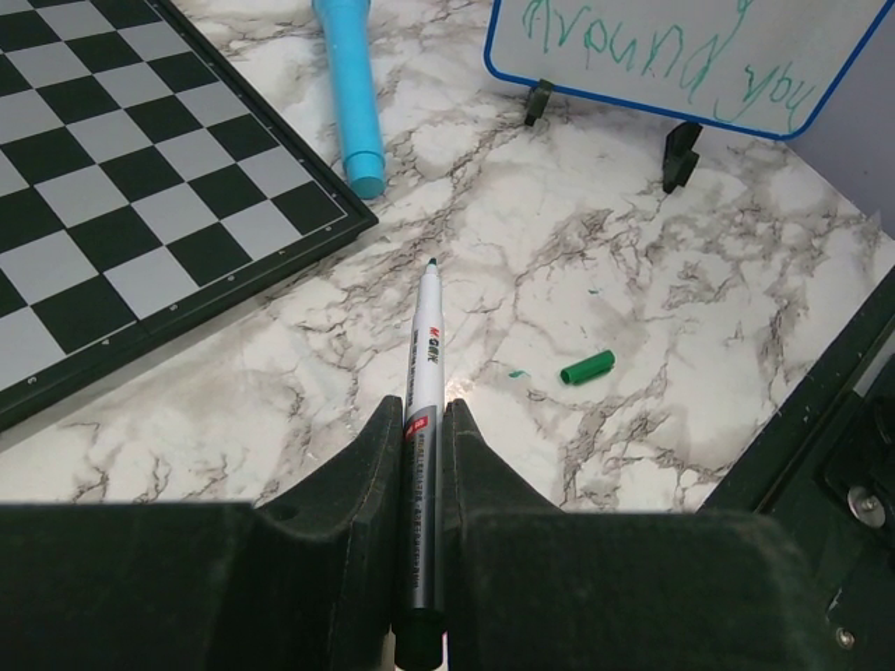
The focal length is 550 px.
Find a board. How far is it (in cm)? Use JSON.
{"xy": [750, 66], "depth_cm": 46.8}
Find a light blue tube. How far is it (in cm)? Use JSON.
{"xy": [371, 164], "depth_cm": 38.4}
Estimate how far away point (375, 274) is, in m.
0.373
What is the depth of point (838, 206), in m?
0.582
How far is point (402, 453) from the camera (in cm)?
10.2
